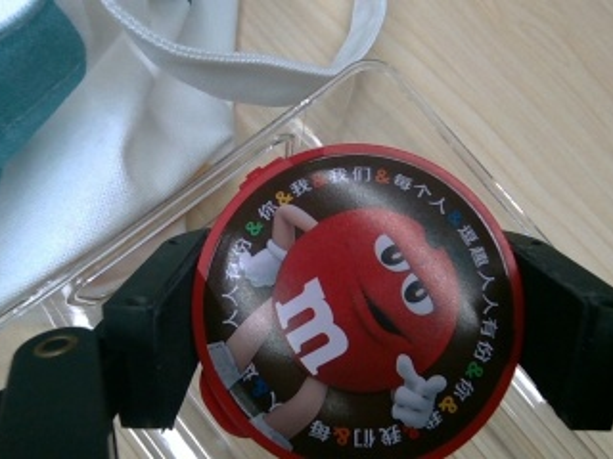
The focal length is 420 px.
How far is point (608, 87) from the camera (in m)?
0.233
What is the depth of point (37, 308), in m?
0.156
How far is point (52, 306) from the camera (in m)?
0.159
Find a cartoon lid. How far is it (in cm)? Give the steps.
Pixel: (357, 301)
Edges: (194, 300), (522, 300)
Size in pixels = 522 − 194 = 328 px
Real size ≈ 6.2 cm
Depth = focal length × real size ÷ size in pixels = 420 × 6.2 ÷ 328 = 7.9 cm
